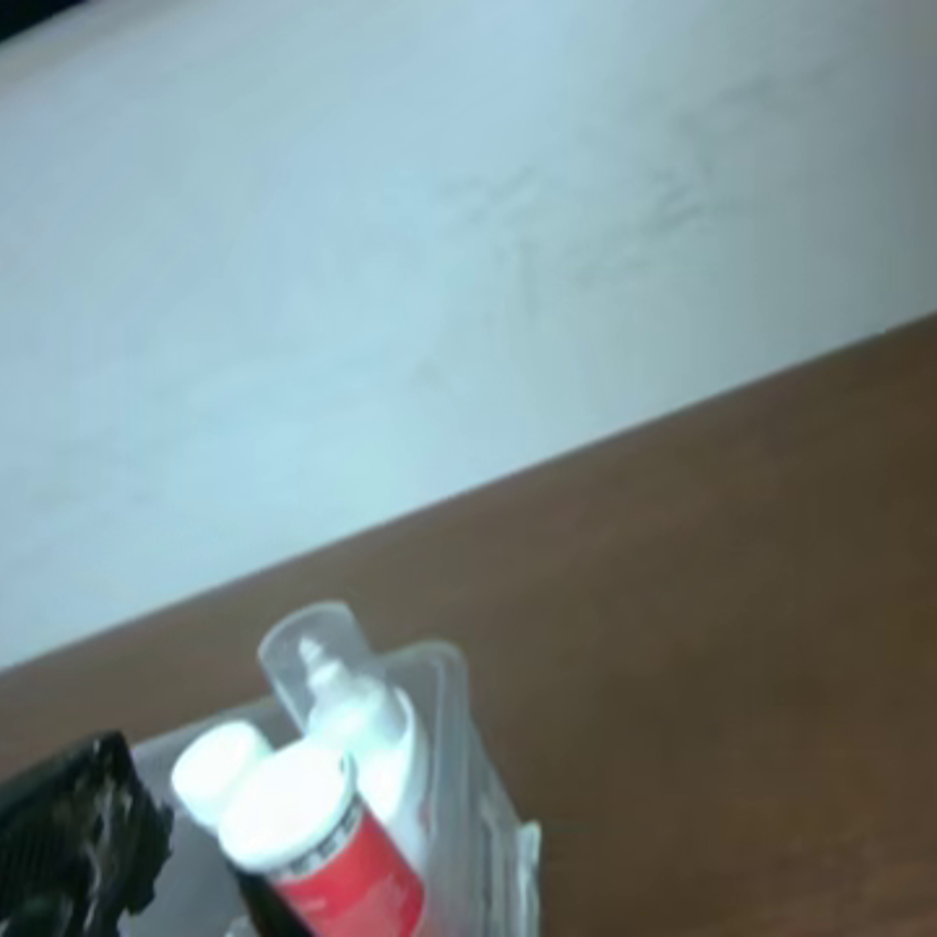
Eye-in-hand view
- To point my fingers straight at the red bottle seen at (316, 847), up or down in my image?
- Down.
- Should you shift left or right to be lined up with the red bottle seen at (316, 847)?
- Left.
- How far ahead of the fingertips, in the direction they point, is the red bottle seen at (316, 847)?
- 6.7 centimeters.
